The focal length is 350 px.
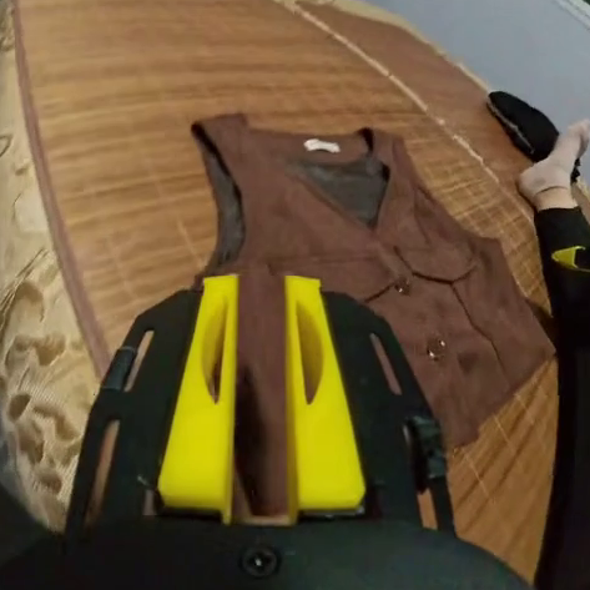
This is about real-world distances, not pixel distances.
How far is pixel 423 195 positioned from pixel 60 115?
528mm

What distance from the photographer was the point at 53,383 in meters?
0.220

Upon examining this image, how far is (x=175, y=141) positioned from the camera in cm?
38.6

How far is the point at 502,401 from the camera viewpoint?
0.374m

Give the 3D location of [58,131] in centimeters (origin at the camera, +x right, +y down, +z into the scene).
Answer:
(-27.6, -19.5, 32.7)

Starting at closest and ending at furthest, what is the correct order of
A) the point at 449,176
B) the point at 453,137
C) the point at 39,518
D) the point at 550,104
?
the point at 39,518, the point at 449,176, the point at 453,137, the point at 550,104

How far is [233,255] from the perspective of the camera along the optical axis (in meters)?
0.332

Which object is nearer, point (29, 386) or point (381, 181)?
point (29, 386)

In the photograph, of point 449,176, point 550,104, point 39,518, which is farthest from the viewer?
point 550,104

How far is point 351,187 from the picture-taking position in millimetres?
458

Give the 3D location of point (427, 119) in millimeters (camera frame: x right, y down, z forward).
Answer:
(308, -395, 714)

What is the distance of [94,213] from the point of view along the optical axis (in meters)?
0.294

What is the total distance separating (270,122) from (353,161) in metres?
0.136

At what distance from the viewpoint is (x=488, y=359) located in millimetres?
400

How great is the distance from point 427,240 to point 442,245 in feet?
0.093

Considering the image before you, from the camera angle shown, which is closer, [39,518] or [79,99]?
[39,518]

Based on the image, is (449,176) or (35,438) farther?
(449,176)

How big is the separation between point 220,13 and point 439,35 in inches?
81.33

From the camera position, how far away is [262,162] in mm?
411

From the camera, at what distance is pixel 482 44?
1.774 metres

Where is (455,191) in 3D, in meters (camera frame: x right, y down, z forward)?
(0.290, -0.182, 0.580)

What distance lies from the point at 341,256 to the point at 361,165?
19.7 cm

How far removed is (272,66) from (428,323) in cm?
54.5
